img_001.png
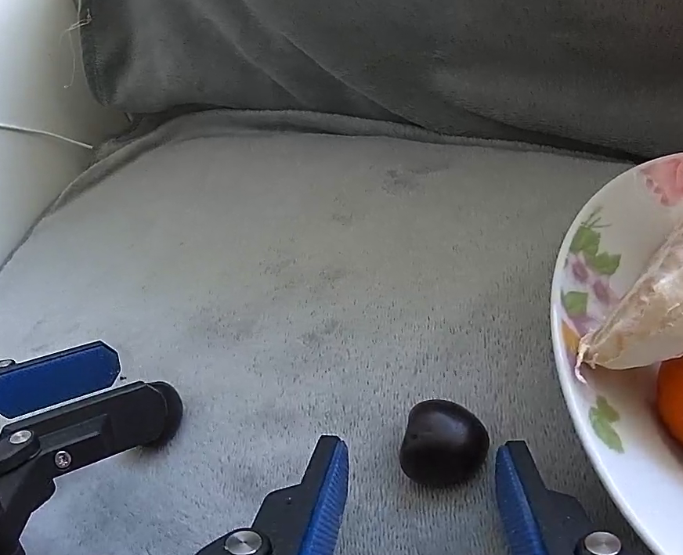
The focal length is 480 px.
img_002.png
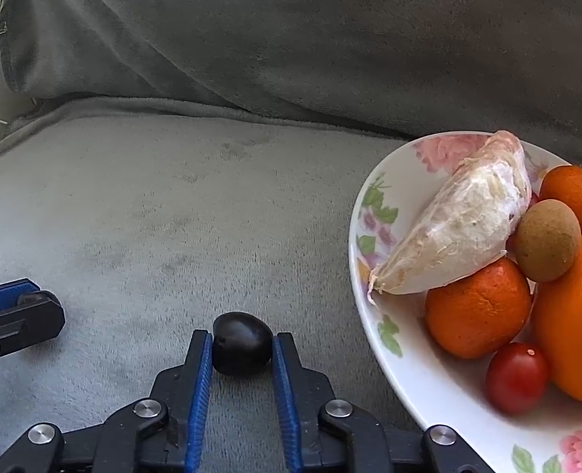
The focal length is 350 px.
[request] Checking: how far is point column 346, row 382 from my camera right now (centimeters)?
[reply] 12.2 cm
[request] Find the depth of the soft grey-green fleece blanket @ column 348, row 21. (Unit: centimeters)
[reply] 17.5 cm
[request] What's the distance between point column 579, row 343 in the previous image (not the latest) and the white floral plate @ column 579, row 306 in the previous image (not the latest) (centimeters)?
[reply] 1.3 cm
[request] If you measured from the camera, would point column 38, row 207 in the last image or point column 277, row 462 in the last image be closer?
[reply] Point column 277, row 462 in the last image
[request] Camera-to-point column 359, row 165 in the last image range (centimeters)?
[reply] 20.6 cm
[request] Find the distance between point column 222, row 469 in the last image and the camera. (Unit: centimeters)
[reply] 10.1 cm
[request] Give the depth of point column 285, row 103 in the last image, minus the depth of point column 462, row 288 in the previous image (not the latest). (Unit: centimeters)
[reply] 7.1 cm
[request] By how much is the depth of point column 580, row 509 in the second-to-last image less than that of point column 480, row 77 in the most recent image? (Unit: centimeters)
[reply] 9.4 cm
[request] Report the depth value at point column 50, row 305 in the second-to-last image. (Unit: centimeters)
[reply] 25.5 cm
